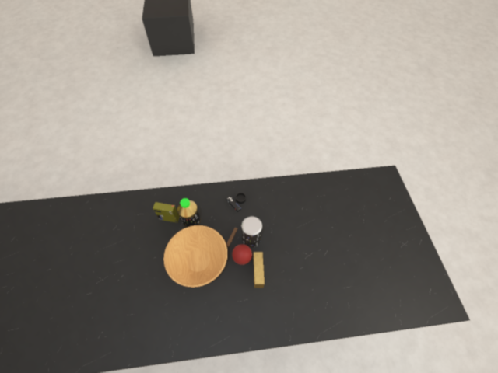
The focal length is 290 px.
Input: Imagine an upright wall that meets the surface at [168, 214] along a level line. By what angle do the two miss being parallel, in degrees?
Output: 1
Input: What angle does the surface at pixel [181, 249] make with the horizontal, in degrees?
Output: 43
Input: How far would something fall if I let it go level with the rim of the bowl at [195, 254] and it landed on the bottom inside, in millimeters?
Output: 59
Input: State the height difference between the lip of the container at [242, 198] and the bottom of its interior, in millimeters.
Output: 15
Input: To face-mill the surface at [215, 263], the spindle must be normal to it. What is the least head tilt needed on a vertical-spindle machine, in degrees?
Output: 43
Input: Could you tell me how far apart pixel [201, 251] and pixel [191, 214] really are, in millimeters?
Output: 139
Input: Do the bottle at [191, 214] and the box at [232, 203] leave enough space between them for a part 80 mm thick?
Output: Yes.
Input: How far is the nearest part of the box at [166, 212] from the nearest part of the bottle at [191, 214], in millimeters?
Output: 16
